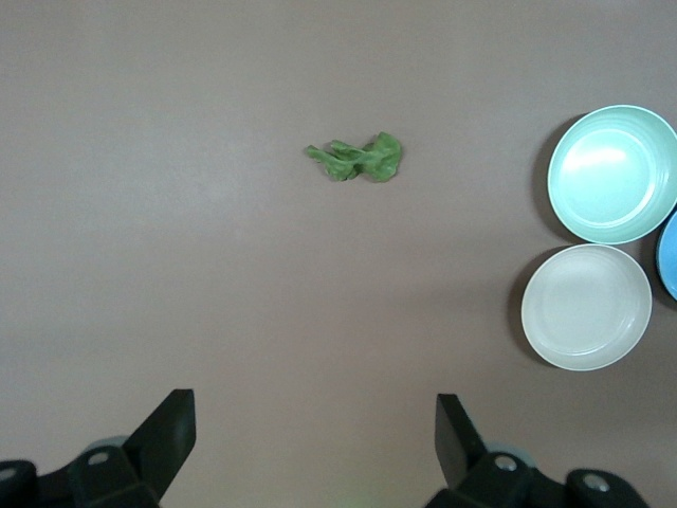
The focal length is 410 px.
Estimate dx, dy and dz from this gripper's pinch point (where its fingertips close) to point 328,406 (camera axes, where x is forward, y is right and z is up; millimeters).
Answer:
(495, -11, -177)

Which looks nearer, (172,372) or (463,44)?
(463,44)

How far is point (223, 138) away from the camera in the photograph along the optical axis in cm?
59.9

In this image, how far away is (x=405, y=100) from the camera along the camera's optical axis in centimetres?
59.4

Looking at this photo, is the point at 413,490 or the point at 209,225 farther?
the point at 413,490

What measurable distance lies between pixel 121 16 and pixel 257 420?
0.636m

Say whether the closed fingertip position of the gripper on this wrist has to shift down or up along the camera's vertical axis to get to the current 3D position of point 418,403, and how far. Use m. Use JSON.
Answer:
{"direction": "down", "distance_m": 0.172}

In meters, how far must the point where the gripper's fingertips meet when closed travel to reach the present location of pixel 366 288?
0.471

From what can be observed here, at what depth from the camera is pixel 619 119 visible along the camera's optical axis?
58.5cm

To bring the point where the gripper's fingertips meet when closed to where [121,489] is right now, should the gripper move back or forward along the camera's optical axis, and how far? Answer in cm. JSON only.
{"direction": "back", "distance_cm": 7.5}

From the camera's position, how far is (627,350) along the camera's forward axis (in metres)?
0.626

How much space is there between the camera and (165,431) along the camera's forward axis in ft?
0.413

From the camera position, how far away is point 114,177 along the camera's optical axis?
60.5cm

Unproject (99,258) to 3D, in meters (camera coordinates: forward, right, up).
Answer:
(0.622, -0.370, 0.000)

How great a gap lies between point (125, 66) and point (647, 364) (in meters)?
0.921

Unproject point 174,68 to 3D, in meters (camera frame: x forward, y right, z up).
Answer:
(0.585, -0.241, 0.273)

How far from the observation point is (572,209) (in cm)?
60.8

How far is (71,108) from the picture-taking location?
59.0 cm

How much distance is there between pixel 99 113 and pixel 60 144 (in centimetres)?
7.5

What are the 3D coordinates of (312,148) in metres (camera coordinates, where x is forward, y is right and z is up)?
(0.595, -0.042, 0.159)

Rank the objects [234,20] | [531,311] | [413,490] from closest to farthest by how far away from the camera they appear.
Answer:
1. [234,20]
2. [531,311]
3. [413,490]

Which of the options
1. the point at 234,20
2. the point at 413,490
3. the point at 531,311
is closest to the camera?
the point at 234,20

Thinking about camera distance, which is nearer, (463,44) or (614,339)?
(463,44)

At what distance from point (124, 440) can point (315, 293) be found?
1.700ft

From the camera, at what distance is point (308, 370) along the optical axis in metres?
0.651

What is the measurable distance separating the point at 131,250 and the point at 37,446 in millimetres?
367

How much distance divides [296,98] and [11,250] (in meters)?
0.490
